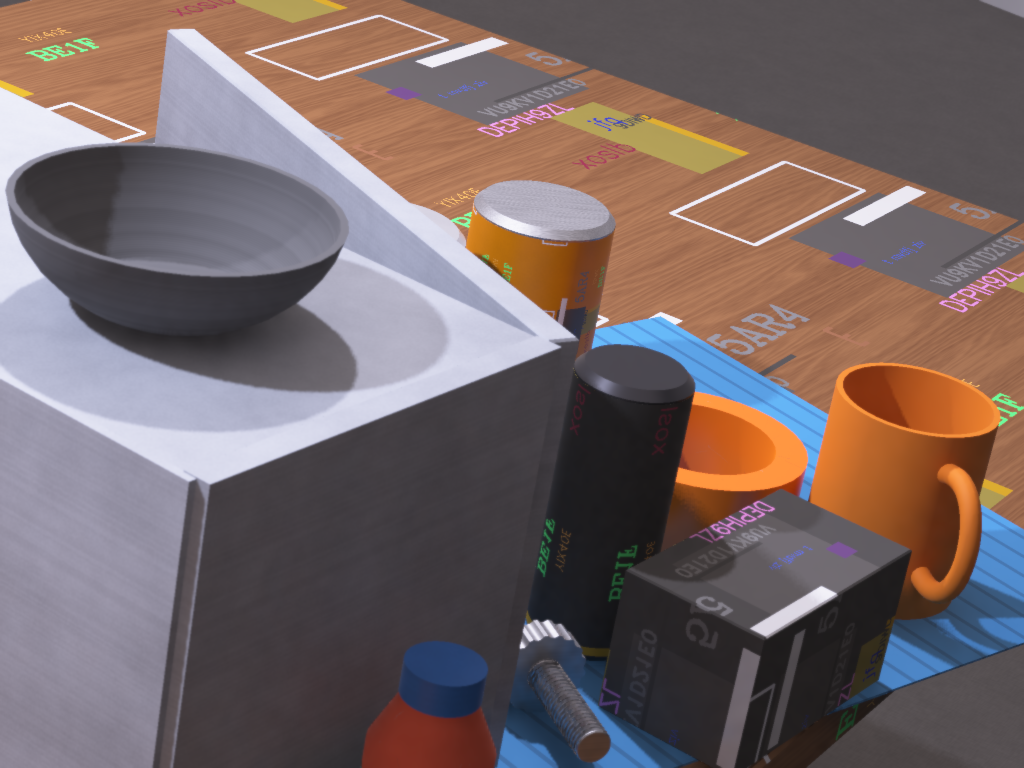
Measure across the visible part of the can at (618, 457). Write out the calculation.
Physical size ≈ 13.6 cm
Edge pixels: (582, 651), (640, 347)
Size in the image = √((640 - 582)² + (651 - 347)²) = 309 px
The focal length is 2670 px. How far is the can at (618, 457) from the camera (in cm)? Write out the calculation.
Depth = focal length × physical size / size in the image = 2670 × 13.6 / 309 = 117.5 cm
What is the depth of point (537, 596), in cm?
117.8
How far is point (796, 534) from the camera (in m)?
1.171
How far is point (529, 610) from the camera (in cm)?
118.7
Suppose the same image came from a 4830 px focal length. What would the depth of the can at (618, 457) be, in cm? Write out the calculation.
Depth = focal length × physical size / size in the image = 4830 × 13.6 / 309 = 212.6 cm
